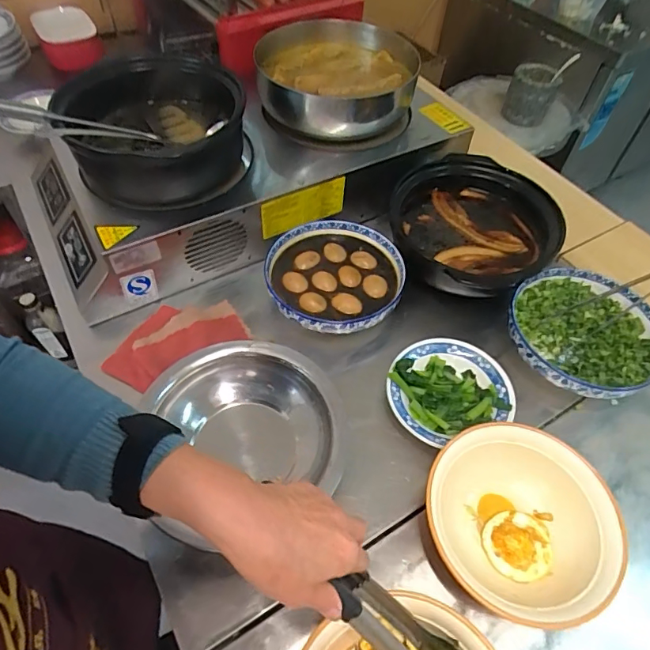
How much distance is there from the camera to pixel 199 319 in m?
0.751

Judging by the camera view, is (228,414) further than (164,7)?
No

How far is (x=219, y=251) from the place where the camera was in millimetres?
768

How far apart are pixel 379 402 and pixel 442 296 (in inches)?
9.00

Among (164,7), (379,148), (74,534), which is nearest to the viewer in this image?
(74,534)

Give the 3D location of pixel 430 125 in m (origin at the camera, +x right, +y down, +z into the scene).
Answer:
(0.200, -0.379, 0.899)

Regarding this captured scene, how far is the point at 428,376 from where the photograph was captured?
2.198ft

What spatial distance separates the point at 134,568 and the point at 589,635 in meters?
0.638

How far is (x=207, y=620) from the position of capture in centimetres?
51.9

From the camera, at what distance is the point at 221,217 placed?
70.6 centimetres

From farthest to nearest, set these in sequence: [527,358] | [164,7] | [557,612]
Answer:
[164,7] > [527,358] > [557,612]

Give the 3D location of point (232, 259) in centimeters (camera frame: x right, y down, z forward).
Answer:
(-15.5, -11.0, 79.8)

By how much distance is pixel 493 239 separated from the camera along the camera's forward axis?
808 mm

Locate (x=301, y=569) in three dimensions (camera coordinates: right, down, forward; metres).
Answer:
(-0.016, 0.171, 0.331)

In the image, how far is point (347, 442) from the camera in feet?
2.139

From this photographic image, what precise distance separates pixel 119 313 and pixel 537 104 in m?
1.299

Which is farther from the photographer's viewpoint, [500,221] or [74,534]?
[500,221]

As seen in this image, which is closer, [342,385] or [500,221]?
[342,385]

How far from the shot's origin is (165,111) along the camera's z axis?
80.6 cm

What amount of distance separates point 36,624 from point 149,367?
0.364 m

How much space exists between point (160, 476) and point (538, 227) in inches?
30.15

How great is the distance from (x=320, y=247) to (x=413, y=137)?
259 millimetres

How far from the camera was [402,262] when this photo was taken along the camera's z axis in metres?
0.766
